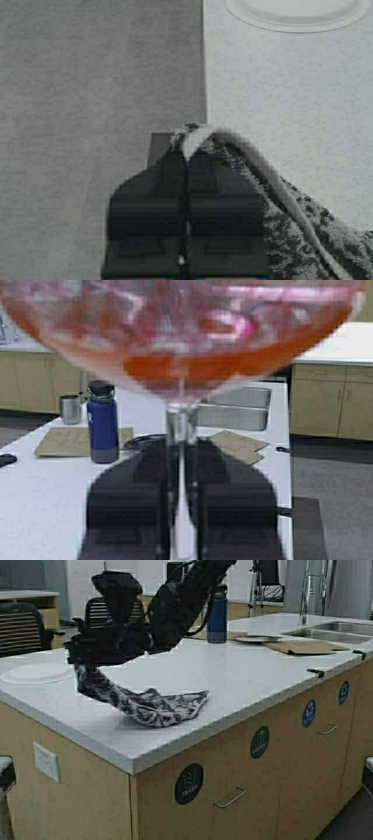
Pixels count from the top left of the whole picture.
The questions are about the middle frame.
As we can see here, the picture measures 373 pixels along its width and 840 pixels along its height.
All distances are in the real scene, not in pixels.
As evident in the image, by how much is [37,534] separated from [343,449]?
9.973ft

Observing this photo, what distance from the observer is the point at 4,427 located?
371.2 centimetres

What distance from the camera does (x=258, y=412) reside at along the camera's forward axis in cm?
164.9

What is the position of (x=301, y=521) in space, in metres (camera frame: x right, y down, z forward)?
(0.691, 0.549, 2.333)

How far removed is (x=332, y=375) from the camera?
3.206 metres

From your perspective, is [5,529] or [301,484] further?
[301,484]

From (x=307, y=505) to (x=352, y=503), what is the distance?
29.5cm

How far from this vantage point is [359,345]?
10.838ft

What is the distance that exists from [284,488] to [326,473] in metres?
2.104

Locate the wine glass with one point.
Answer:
(181,350)

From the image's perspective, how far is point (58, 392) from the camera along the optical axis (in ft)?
11.886

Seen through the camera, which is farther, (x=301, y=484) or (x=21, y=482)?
(x=301, y=484)

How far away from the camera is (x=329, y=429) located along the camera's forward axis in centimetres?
337.3

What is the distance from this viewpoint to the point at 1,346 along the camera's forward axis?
3.700 metres

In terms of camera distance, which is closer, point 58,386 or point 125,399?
point 125,399

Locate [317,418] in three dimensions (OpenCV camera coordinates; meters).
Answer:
(1.131, -0.109, 3.359)

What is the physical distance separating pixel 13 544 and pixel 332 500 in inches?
87.77

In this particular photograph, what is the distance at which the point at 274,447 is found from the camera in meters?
1.246
